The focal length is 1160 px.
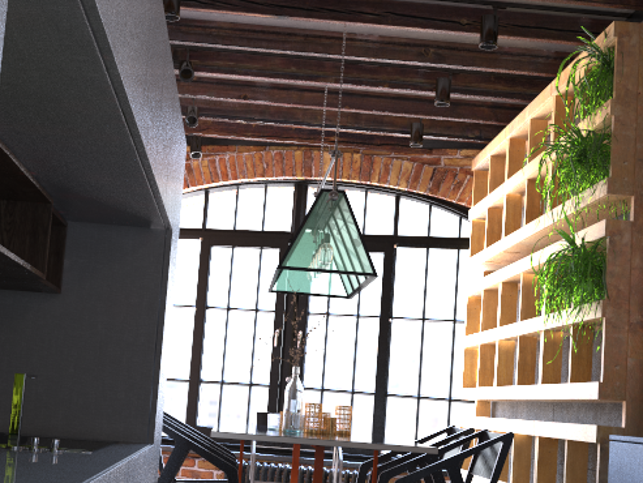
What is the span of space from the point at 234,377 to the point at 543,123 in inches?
1542

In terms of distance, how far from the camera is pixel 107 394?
381 cm

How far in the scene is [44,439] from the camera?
354cm

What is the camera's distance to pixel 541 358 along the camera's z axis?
18.2 feet

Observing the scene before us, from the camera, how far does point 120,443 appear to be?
364 centimetres

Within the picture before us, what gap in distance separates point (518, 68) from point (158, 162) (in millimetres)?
3217

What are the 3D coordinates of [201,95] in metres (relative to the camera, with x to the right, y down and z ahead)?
(-0.70, -0.85, 6.77)

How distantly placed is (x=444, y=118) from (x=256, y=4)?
6.37ft

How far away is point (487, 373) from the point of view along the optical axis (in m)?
6.93

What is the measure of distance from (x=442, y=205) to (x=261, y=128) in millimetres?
1324

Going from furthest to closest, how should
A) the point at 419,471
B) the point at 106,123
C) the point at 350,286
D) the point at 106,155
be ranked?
the point at 350,286 > the point at 419,471 > the point at 106,155 > the point at 106,123

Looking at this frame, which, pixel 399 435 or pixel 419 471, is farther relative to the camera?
pixel 399 435

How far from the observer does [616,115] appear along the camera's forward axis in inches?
188

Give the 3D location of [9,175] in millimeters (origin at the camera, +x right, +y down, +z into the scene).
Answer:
(-809, -171, 2981)

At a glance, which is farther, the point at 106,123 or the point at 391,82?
the point at 391,82

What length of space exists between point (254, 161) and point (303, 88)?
1.34 metres

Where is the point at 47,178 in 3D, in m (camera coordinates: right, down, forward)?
(-0.74, -0.17, 3.10)

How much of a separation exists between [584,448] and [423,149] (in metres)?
3.24

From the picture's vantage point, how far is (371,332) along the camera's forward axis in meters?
45.2

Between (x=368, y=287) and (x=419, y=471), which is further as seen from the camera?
(x=368, y=287)

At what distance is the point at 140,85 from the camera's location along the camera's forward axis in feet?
7.89

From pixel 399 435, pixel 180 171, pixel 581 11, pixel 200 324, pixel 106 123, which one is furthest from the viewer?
pixel 399 435

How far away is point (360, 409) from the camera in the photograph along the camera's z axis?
1761 inches
